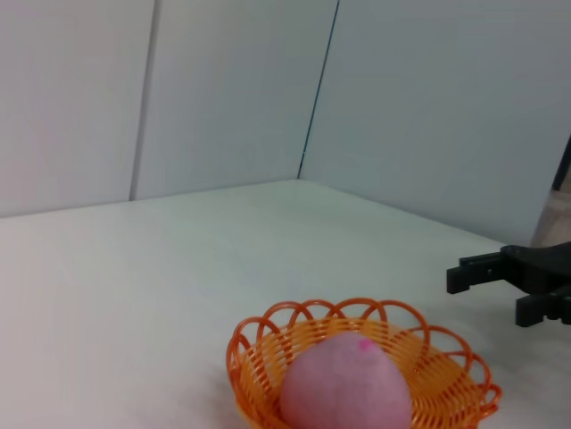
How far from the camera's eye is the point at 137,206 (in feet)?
1.899

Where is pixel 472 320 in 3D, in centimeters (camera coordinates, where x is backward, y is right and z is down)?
(-47.9, 16.9, 9.0)

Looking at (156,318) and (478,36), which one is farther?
(478,36)

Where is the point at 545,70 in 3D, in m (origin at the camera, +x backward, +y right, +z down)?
(-0.717, 0.347, -0.192)

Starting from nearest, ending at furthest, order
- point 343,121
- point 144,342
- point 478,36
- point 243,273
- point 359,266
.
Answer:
point 144,342, point 243,273, point 359,266, point 478,36, point 343,121

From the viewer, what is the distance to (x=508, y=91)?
739 millimetres

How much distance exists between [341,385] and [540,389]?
21.0 centimetres

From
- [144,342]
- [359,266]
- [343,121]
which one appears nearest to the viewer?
[144,342]

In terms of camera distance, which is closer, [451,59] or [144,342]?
[144,342]

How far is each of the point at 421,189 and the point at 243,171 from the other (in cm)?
27.0

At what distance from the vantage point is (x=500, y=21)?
2.391ft

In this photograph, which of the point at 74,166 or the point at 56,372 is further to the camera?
the point at 74,166

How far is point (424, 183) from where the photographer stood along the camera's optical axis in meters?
0.808

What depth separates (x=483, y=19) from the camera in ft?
2.420

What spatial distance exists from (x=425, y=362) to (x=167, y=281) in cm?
19.8

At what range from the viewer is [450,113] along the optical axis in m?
0.776

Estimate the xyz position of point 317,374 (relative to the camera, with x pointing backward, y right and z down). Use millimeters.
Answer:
(-256, 18, 74)

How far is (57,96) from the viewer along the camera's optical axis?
0.473 metres

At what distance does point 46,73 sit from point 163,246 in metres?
0.173

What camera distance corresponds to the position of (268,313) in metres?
0.295

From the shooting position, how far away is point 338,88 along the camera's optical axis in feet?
2.743

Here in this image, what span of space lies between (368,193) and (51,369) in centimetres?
62.7

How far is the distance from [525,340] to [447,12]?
0.486 m
